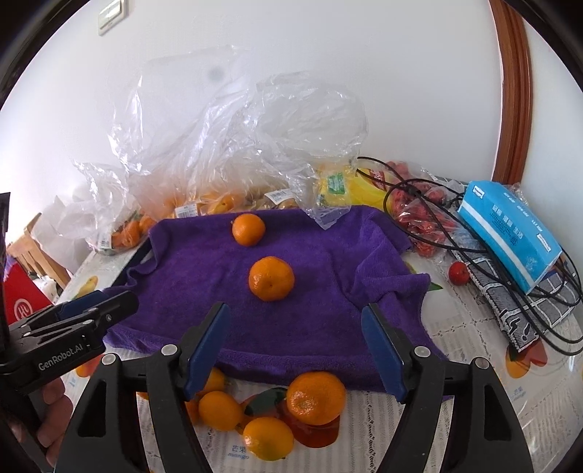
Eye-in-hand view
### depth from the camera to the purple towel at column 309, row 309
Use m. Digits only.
0.208

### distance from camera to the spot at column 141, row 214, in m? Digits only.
0.363

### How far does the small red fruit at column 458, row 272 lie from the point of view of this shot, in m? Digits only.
0.199

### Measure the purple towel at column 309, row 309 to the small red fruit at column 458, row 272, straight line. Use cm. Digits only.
16.9

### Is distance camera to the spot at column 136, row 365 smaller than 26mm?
nope

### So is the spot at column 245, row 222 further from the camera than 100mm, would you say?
yep

